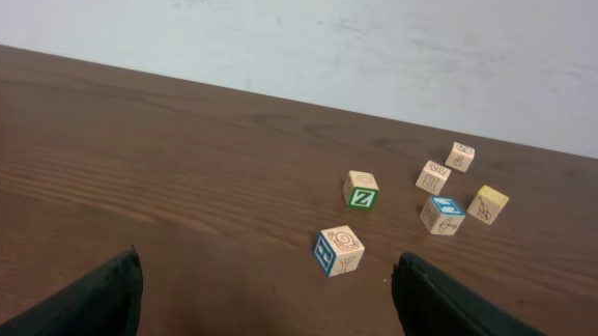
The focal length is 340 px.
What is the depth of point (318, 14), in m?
0.53
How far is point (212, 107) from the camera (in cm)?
53.0
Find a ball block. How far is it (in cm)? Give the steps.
Position in the image: (433, 176)
Edge pixels: (427, 190), (439, 165)
Span in pixels = √((439 − 427)² + (190 − 165)²) = 28 px
True span ≈ 3.6 cm
Distance = focal length × true span ÷ span in pixels = 340 × 3.6 ÷ 28 = 43.7 cm
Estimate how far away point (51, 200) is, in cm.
31.4
